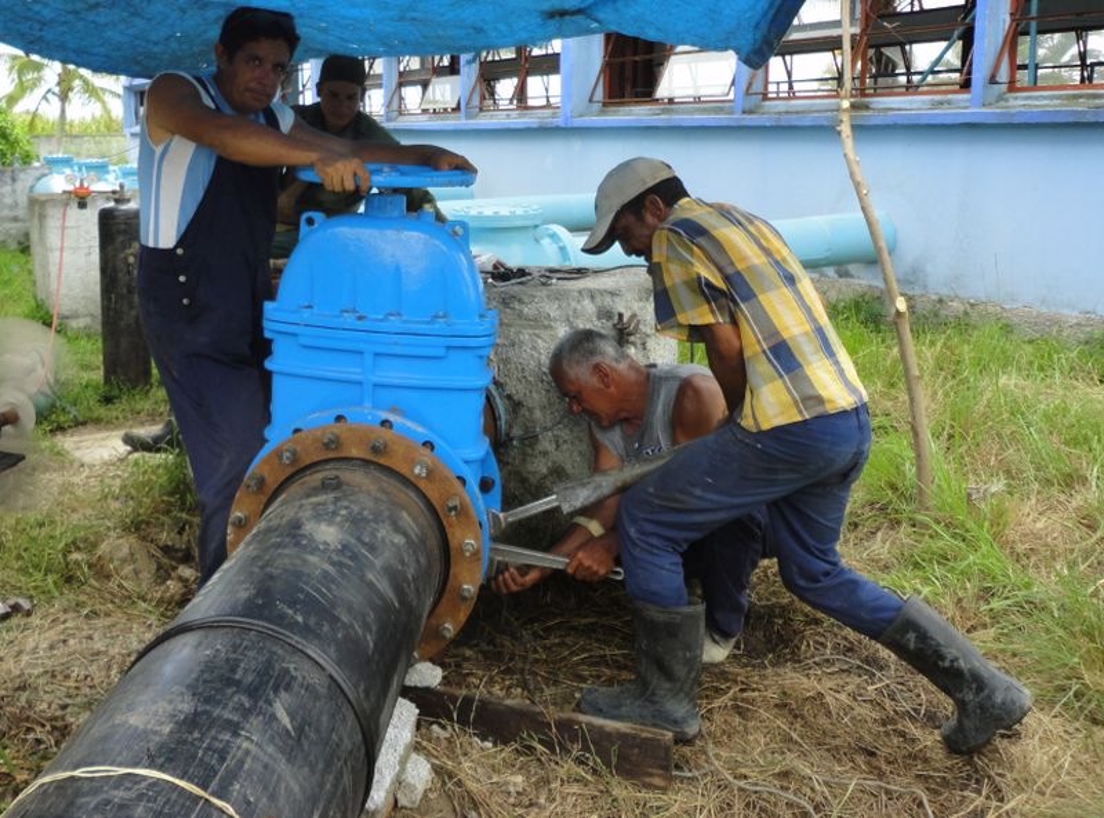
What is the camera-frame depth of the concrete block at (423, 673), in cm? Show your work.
Edges: (405, 675), (443, 675)
Real size across the line of sight ≈ 10.8 cm
Size in the image = 443 - 405 = 38 px
Focal length ≈ 1090 px
Depth = focal length * real size / size in the image = 1090 * 10.8 / 38 = 309.8 cm
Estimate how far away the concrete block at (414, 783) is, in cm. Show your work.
Edges: (424, 757), (402, 808)
Real size across the line of sight ≈ 13.7 cm
Size in the image = sqrt((424 - 402)^2 + (808 - 757)^2) = 56 px
Depth = focal length * real size / size in the image = 1090 * 13.7 / 56 = 266.7 cm
